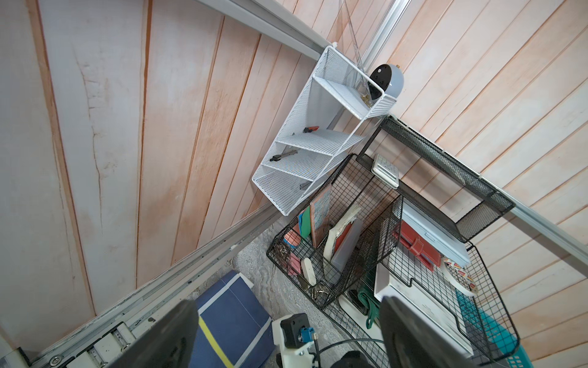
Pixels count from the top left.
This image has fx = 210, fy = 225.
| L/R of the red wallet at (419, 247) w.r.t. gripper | Right |
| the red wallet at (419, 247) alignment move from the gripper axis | 27.2 cm right, 21.3 cm down |
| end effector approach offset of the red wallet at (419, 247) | 26.8 cm |
